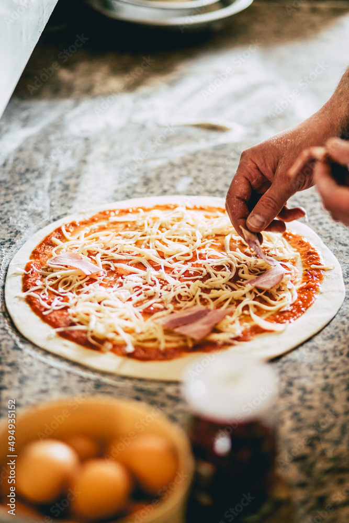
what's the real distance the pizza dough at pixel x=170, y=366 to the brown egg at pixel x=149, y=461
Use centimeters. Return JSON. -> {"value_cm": 17.2}
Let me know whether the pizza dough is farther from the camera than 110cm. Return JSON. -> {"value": false}
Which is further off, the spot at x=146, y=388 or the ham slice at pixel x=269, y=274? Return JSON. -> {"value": "ham slice at pixel x=269, y=274"}
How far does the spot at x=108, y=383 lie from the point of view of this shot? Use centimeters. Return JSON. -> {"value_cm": 67.5}
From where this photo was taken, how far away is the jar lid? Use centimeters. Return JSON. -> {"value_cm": 51.3}
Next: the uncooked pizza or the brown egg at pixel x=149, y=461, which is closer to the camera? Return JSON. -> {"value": "brown egg"}
